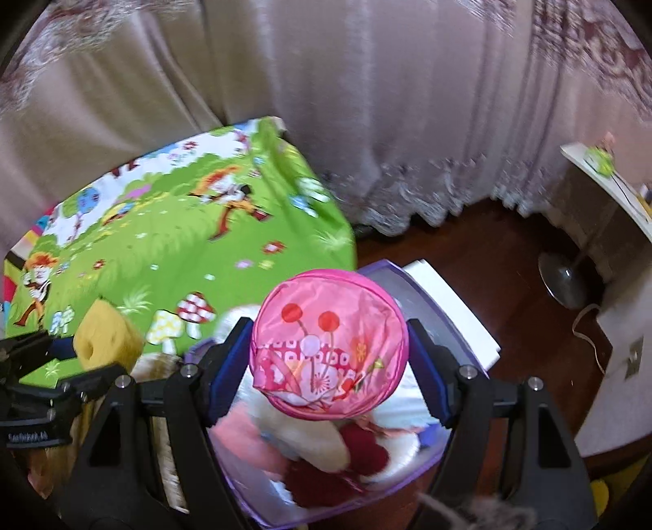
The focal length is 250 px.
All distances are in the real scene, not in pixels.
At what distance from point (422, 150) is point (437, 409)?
0.918 meters

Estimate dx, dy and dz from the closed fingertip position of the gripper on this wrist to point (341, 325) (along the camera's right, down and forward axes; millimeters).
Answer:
(4, -8, -32)

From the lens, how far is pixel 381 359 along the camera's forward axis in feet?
0.305

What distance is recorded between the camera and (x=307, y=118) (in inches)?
25.45

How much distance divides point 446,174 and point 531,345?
0.854m

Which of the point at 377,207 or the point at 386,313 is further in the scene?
the point at 377,207

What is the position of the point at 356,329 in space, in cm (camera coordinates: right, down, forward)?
(1.1, 3.0, 9.8)

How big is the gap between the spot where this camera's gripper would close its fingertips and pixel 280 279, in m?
0.215

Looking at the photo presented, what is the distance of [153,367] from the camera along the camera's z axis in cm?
21.7

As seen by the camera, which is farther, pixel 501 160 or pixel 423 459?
pixel 501 160

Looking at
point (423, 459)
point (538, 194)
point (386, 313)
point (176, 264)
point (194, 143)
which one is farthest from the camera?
point (538, 194)

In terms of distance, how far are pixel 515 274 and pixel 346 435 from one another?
125.8 centimetres

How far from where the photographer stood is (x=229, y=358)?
3.20 inches

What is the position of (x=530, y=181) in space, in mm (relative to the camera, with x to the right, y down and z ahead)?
(1204, -437, 1097)

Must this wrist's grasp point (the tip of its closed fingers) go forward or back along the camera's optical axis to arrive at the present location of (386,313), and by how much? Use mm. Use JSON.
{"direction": "back", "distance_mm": 23}

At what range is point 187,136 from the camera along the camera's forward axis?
60.8 cm

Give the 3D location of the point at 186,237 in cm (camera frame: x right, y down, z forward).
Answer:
(-25.6, -2.9, 39.7)

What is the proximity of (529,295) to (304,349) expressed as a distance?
4.379ft

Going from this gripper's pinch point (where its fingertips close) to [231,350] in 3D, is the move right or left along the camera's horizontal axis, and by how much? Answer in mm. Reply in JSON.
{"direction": "left", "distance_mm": 38}

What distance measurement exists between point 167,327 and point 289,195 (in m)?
0.301

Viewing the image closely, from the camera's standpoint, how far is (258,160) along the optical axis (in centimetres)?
52.6

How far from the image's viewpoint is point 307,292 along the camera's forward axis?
4.29 inches

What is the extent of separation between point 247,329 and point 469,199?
1461 mm

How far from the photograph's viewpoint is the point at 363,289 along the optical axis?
11.3 centimetres

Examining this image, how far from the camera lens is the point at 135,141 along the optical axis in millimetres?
510

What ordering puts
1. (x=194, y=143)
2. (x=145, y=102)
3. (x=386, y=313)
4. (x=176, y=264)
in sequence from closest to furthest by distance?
(x=386, y=313) → (x=176, y=264) → (x=145, y=102) → (x=194, y=143)

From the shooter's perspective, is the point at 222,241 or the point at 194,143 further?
the point at 194,143
